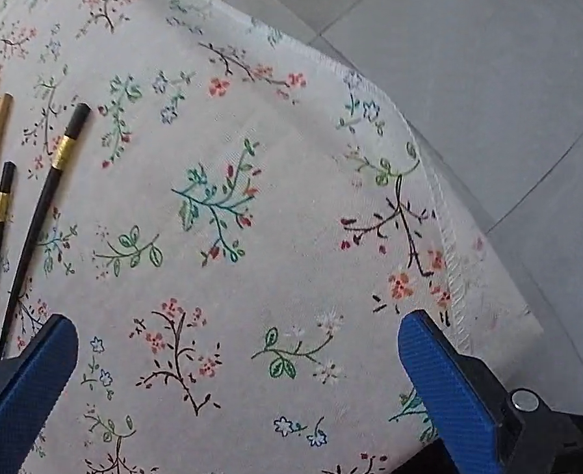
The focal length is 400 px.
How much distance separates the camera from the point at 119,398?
0.187 m

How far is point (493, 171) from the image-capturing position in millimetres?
386

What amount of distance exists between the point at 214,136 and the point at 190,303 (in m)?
0.078

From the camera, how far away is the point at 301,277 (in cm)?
16.4

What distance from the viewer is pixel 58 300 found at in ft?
0.668

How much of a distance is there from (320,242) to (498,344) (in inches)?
3.35

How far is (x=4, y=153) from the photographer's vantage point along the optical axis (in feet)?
0.752

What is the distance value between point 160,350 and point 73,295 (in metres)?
0.065

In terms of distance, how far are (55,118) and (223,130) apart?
0.412 ft

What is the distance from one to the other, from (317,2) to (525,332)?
0.459m

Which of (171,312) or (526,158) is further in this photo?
(526,158)

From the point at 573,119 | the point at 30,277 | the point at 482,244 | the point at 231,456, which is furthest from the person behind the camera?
the point at 573,119

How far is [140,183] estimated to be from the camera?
19.0 centimetres

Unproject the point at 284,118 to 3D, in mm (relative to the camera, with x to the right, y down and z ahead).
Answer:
(-3, -52, 173)

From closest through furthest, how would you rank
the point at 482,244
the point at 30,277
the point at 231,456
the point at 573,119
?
the point at 482,244 → the point at 231,456 → the point at 30,277 → the point at 573,119

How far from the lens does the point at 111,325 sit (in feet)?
0.626

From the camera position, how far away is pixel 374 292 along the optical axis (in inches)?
6.12

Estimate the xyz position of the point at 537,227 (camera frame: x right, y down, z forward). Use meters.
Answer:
(0.264, -0.005, 0.370)

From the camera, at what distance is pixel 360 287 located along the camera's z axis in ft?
0.515

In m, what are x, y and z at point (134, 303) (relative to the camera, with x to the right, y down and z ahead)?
(-0.077, 0.034, 0.187)

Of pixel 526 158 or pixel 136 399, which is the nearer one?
pixel 136 399

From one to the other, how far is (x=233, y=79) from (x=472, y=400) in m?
0.168

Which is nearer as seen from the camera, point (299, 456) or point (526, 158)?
point (299, 456)
